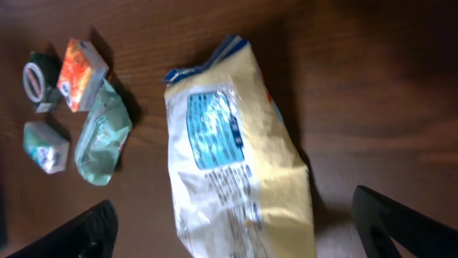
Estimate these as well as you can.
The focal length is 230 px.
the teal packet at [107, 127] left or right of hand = left
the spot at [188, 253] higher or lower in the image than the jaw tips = lower
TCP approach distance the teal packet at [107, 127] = 152 millimeters
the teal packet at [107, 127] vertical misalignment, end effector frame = down by 31 millimeters
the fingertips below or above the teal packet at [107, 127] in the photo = below
